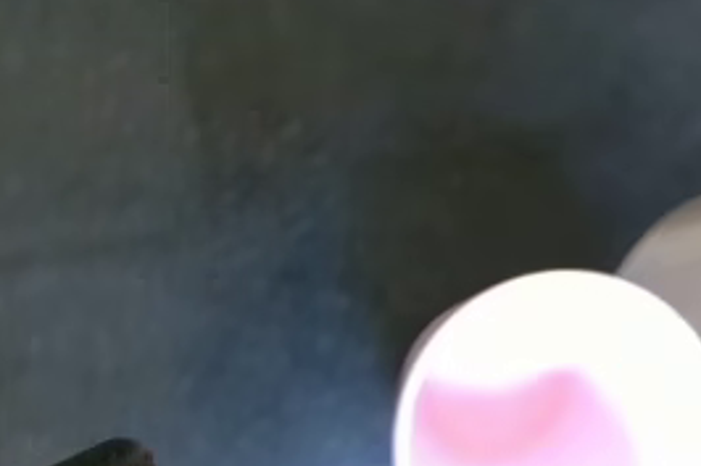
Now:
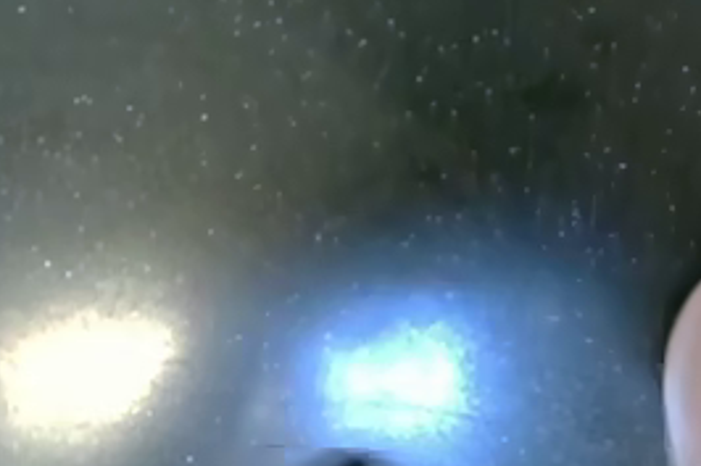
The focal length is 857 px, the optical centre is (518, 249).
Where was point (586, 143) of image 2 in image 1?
[319, 298]
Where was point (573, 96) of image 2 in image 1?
[304, 275]
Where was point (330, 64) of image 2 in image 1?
[166, 293]
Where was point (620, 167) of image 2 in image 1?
[343, 305]
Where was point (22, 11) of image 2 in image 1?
out of view
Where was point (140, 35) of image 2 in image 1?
[60, 305]
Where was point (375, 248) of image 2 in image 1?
[215, 387]
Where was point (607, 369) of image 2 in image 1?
[373, 423]
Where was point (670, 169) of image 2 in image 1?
[372, 299]
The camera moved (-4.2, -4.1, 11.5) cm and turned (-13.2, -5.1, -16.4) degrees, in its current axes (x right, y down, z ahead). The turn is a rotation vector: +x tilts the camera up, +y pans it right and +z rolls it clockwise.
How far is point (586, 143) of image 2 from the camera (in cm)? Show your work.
Same point in image 1: (319, 298)
Lens distortion: small
With the camera's turn undone = (319, 298) rotated by (13.2, 5.1, 16.4) degrees = (417, 54)
Disparity in x = 417 - 586 = -169 px
Pixels from centre = 417 - 518 = -101 px
Depth = (focal length * move right - pixels from centre * move ahead) / disparity = (857 * (-4.2) - (-101) * 11.5) / (-169) = (-3599.4 - (-1161.5)) / (-169) = -2437.9 / (-169) = 14.4 cm
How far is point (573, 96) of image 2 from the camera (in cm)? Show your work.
Same point in image 1: (304, 275)
Lens distortion: small
With the camera's turn undone = (304, 275) rotated by (13.2, 5.1, 16.4) degrees = (408, 27)
Disparity in x = 408 - 573 = -165 px
Pixels from centre = 408 - 518 = -110 px
Depth = (focal length * move right - pixels from centre * move ahead) / disparity = (857 * (-4.2) - (-110) * 11.5) / (-165) = (-3599.4 - (-1265)) / (-165) = -2334.4 / (-165) = 14.1 cm
